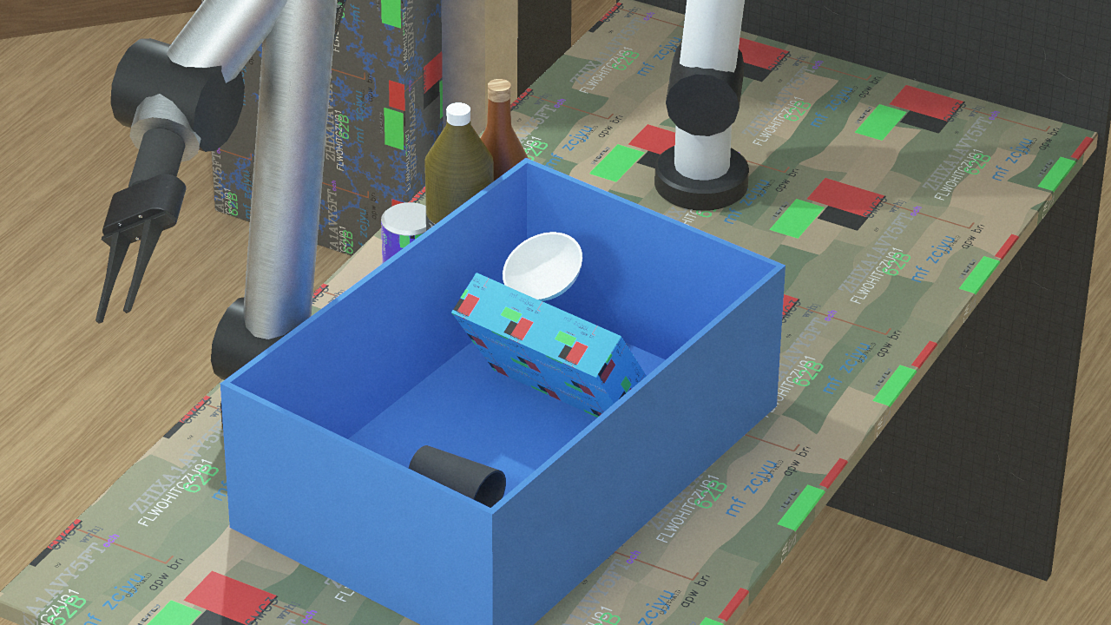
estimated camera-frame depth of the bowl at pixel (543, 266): 4.08 m.
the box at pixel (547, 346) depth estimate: 3.96 m.
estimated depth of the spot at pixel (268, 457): 3.79 m.
